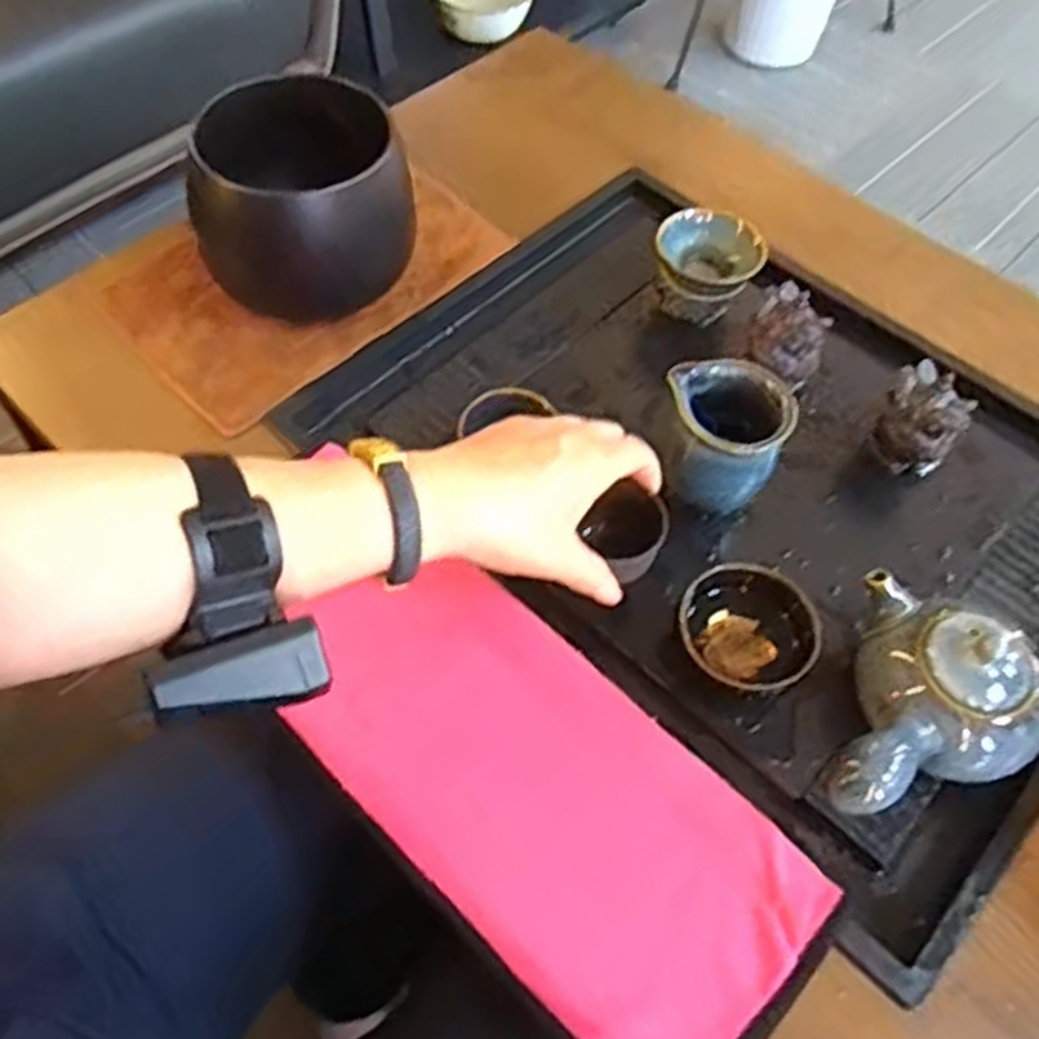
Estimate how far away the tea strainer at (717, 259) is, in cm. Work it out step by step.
Edge pixels: (702, 207), (702, 325)
Actual span ≈ 8.5 cm
Span in the image = 325 − 207 = 118 px
Focal length ≈ 900 px
Distance from the camera = focal length × actual span ÷ span in the image = 900 × 8.5 ÷ 118 = 64.8 cm
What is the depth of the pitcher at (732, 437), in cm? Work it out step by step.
Edge pixels: (729, 358), (729, 516)
Actual span ≈ 9.6 cm
Span in the image = 516 − 358 = 158 px
Distance from the camera = focal length × actual span ÷ span in the image = 900 × 9.6 ÷ 158 = 54.7 cm
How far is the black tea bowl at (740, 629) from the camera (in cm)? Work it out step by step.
Edge pixels: (676, 628), (822, 628)
Actual span ≈ 8.1 cm
Span in the image = 822 − 676 = 146 px
Distance from the camera = focal length × actual span ÷ span in the image = 900 × 8.1 ÷ 146 = 49.9 cm
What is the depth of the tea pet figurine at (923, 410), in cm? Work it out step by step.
Edge pixels: (954, 372), (887, 466)
Actual span ≈ 7.3 cm
Span in the image = √((954 − 887)² + (466 − 372)²) = 115 px
Distance from the camera = focal length × actual span ÷ span in the image = 900 × 7.3 ÷ 115 = 57.1 cm
